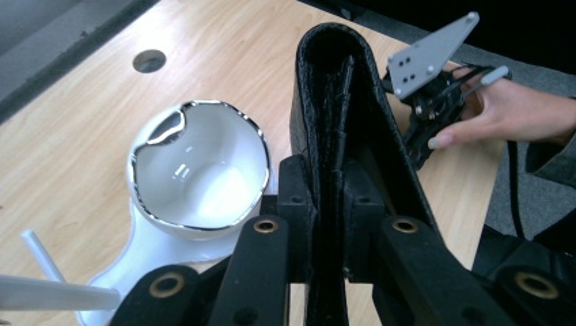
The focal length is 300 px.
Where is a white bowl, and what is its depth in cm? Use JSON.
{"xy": [199, 162], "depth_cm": 34.7}
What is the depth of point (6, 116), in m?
1.094
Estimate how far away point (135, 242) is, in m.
0.314
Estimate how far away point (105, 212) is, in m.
0.340
